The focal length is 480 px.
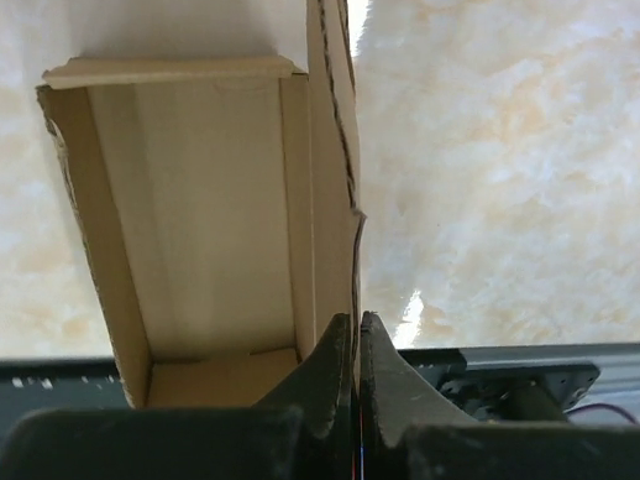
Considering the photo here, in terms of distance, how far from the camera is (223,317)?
306 millimetres

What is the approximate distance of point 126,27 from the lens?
220 millimetres

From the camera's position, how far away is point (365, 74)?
0.834 feet

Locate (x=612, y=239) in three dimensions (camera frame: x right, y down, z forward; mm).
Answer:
(240, -1, 379)

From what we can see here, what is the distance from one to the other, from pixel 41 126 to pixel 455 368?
364 millimetres

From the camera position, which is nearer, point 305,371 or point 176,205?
point 305,371

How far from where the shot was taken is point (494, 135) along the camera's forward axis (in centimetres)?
29.4

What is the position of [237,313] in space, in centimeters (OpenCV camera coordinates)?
(-5.1, 4.6, 30.6)

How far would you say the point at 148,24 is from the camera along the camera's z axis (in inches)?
8.67

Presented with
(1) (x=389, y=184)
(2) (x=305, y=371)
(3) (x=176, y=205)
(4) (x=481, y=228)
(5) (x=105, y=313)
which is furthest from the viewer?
(4) (x=481, y=228)

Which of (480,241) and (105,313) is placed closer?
(105,313)

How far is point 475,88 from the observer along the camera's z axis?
0.27m

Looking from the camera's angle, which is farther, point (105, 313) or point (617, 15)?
point (617, 15)

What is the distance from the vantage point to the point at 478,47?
0.26 m

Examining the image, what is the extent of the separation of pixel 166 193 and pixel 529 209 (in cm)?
24.4

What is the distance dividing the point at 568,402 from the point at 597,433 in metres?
0.57

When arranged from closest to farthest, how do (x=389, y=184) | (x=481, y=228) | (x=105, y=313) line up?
(x=105, y=313), (x=389, y=184), (x=481, y=228)

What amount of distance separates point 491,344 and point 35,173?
0.37m

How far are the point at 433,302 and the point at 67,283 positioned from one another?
0.25 metres

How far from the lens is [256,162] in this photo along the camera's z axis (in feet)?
0.85

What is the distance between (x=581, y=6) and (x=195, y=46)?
20.4 cm

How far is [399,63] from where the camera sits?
0.26m

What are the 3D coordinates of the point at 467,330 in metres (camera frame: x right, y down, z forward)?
(0.128, 0.079, 0.409)
